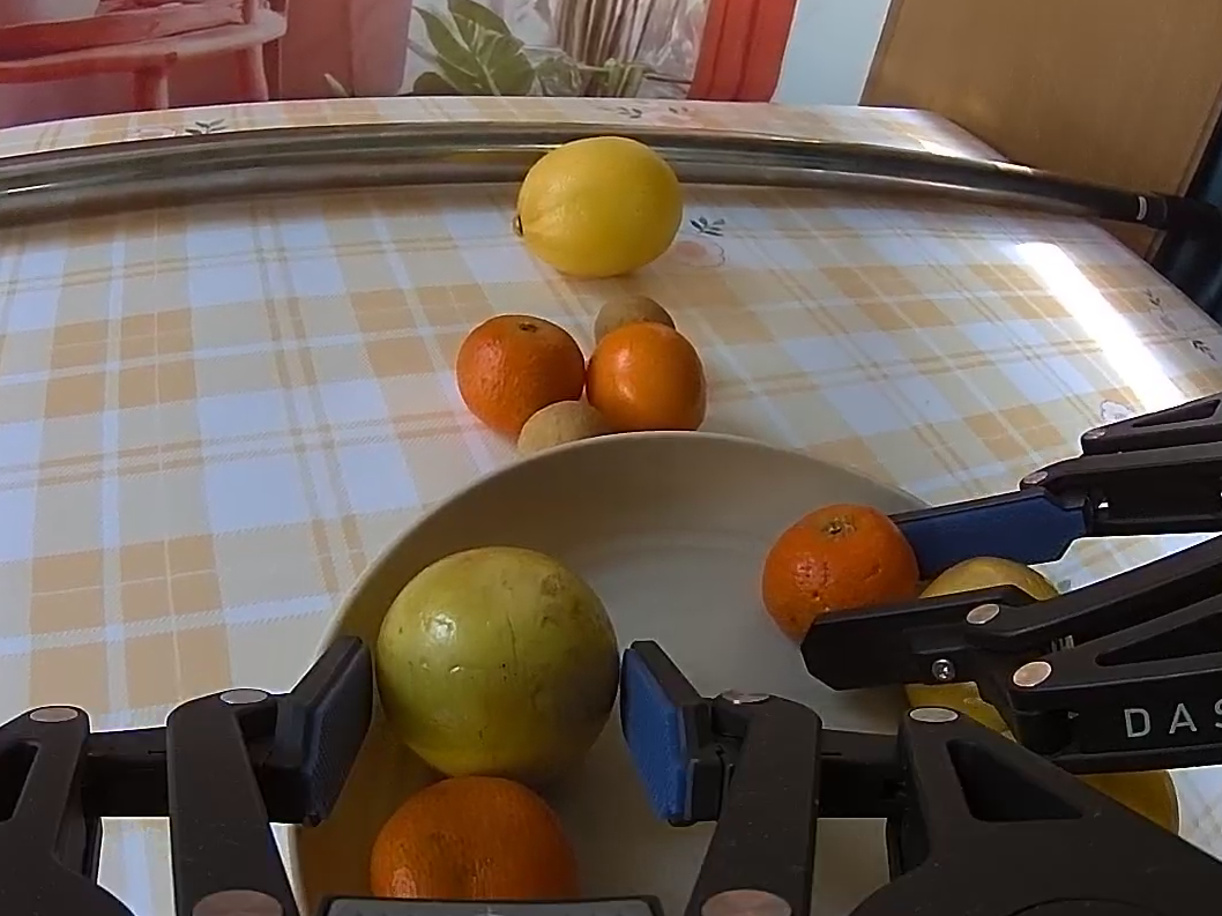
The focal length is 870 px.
Q1. Scanning the photo from top to bottom, do you reach the orange near <464, 836> after the lemon near <600, 206>?
A) yes
B) no
A1. A) yes

Q2. If a depth map placed the lemon near <600, 206> at the distance where the orange near <464, 836> really is, would the mapped distance for the lemon near <600, 206> be too low or too high?
A) too high
B) too low
A2. B) too low

Q3. Sorting items by how far they are from the camera, closest first, does the orange near <464, 836> come after the lemon near <600, 206>?
A) yes
B) no
A3. B) no

